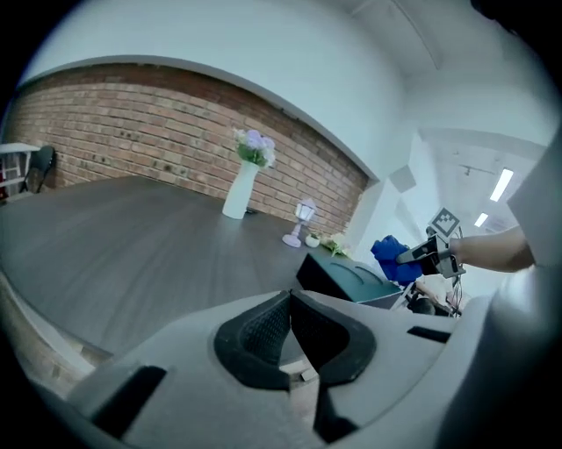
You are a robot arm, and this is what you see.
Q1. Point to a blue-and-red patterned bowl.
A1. I can't see the blue-and-red patterned bowl here.

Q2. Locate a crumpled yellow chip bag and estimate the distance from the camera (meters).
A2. I don't see the crumpled yellow chip bag anywhere in the frame.

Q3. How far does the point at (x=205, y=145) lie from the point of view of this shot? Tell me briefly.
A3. It's about 0.608 metres away.

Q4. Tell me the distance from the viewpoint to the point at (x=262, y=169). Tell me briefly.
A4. I'd say 0.777 metres.

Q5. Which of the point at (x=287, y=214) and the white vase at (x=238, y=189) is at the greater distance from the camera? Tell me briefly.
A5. My answer is the point at (x=287, y=214).

